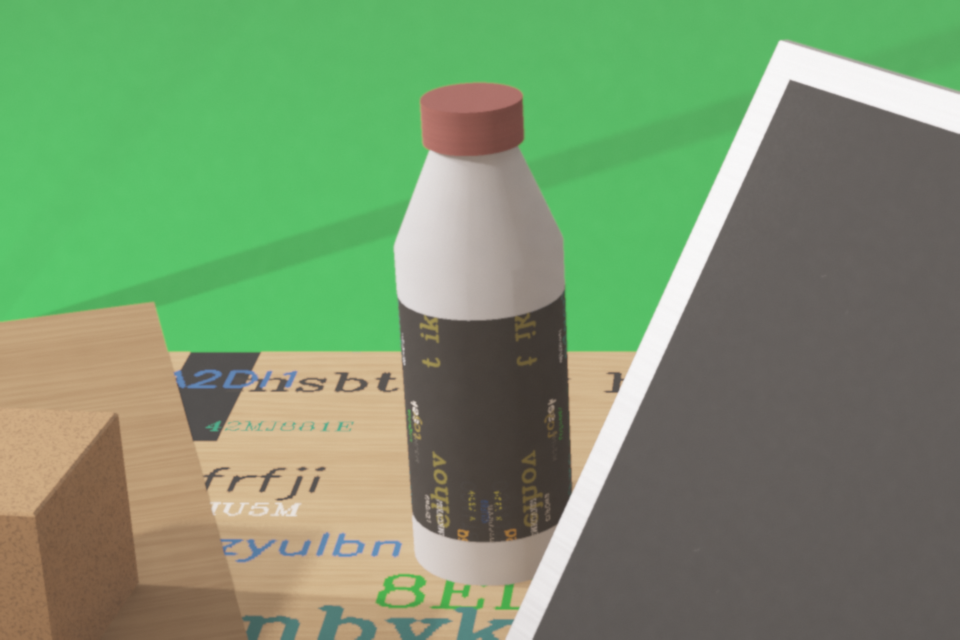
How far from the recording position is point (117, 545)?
2.188 feet

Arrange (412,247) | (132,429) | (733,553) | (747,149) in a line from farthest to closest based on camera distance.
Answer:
(132,429) > (412,247) > (747,149) > (733,553)

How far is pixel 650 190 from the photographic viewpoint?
283.5 centimetres

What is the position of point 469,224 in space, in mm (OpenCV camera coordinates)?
(-3, -28, 637)

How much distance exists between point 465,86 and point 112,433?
0.148 metres

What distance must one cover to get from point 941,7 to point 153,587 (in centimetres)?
309.0

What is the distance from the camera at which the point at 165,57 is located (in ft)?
11.607

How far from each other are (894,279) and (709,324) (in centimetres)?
5.4

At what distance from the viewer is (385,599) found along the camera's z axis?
0.671 metres

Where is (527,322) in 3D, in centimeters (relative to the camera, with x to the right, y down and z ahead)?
(1.4, 0.1, 64.6)

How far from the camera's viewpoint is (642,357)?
540 millimetres

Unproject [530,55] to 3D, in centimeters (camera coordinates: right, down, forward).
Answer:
(7.9, -41.3, 344.7)

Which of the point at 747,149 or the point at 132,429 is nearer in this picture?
the point at 747,149

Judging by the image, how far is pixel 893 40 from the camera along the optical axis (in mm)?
3427

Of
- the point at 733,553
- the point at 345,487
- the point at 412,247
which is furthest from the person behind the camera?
the point at 345,487

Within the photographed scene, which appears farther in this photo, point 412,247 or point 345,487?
point 345,487

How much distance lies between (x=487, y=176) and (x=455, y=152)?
0.012 m

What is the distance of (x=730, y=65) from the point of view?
3343 mm

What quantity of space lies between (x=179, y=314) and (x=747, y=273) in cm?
204.0

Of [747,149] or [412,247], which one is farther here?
[412,247]

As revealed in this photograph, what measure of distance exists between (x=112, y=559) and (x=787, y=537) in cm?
25.1

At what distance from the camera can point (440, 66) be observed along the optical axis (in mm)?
3414

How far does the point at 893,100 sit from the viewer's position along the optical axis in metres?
0.504
